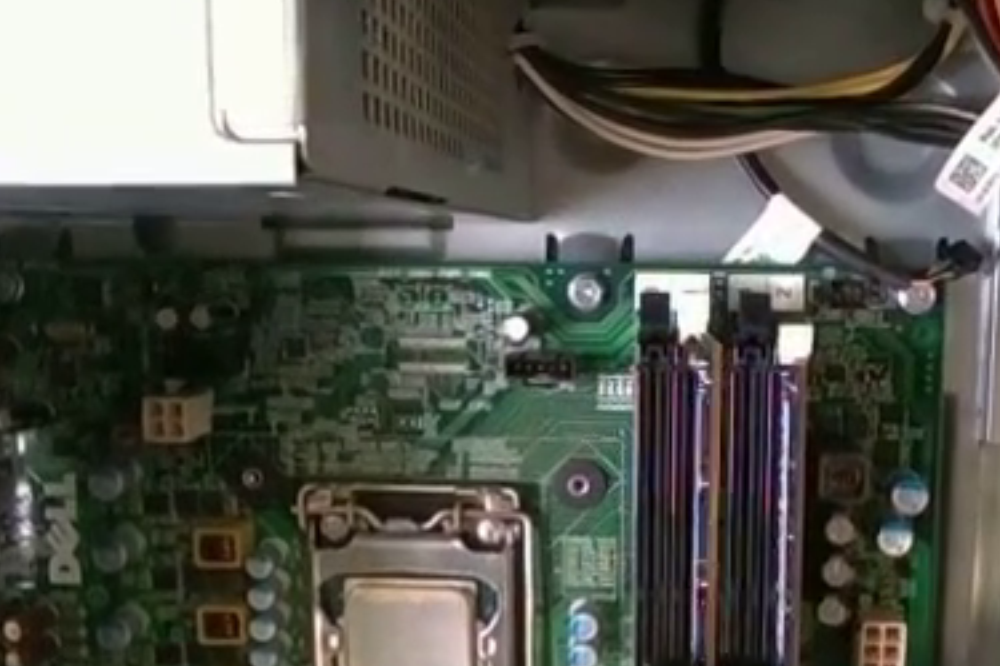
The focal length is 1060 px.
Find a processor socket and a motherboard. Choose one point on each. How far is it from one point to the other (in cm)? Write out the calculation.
Processor socket: at (425, 584), depth ≈ 23.7 cm
Motherboard: at (246, 544), depth ≈ 24.0 cm
Offset in the image plane ≈ 4.2 cm
Depth offset = 24.0 - 23.7 = 0.3 cm
Straight-line distance = √(offset in the image plane² + depth offset²) = √(4.2² + 0.3²) = 4.2 cm
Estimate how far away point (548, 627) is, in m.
0.242
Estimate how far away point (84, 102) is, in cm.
9.0
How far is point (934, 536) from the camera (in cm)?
23.8
